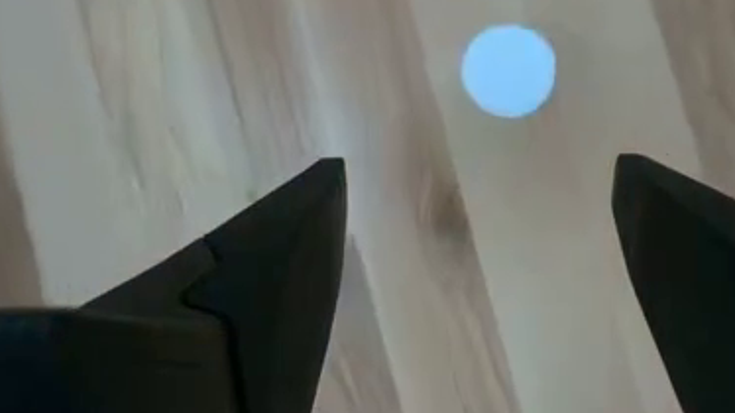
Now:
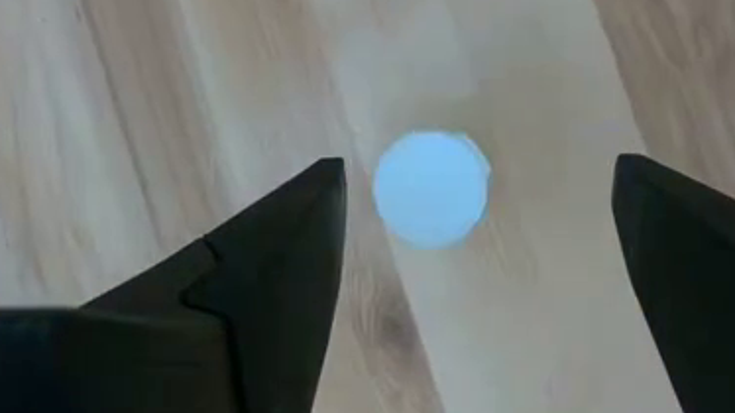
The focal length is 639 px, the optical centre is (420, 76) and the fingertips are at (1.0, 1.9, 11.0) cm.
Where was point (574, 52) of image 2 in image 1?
out of view
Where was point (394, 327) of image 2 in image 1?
[449, 219]
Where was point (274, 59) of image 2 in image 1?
out of view
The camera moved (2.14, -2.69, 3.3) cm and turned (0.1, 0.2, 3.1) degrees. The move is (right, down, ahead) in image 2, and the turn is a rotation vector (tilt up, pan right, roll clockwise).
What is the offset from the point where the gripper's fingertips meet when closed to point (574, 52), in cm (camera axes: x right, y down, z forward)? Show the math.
Match in image 1: out of view, so can't triangulate
Depth by eye ≈ 20.4 cm
Right of the camera = (x - centre x) · depth / focal length = (574 - 420) · 20.4 / 639 = 4.9 cm
Down from the camera = (y - centre y) · depth / focal length = (52 - 76) · 20.4 / 639 = -0.8 cm
Offset = (right, down, depth) - fingertips = (4.9, -0.8, 20.4) - (1.0, 1.9, 11.0) = (3.9, -2.7, 9.4) cm
Is that point where the fingertips would close? no
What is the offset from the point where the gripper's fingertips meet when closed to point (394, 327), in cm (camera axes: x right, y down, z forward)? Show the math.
Match in image 1: (449, 219)
Lens distortion: small
With the camera's turn undone = (449, 219) rotated by (-0.1, -0.2, -3.1) degrees = (454, 218)
Parallax in y = 218 - 327 = -109 px
Pixels from centre = 218 - 76 = 142 px
Depth = (focal length · move down - pixels from centre · move ahead) / parallax = (639 · (-2.69) - 142 · 3.3) / (-109) = (-1718.91 - 468.6) / (-109) = -2187.51 / (-109) = 20.1 cm
Right of the camera = (x - centre x) · depth / focal length = (394 - 420) · 20.1 / 639 = -0.8 cm
Down from the camera = (y - centre y) · depth / focal length = (327 - 76) · 20.1 / 639 = 7.9 cm
Offset = (right, down, depth) - fingertips = (-0.8, 7.9, 20.1) - (1.0, 1.9, 11.0) = (-1.8, 6.0, 9.1) cm
Is that point where the fingertips would close? no
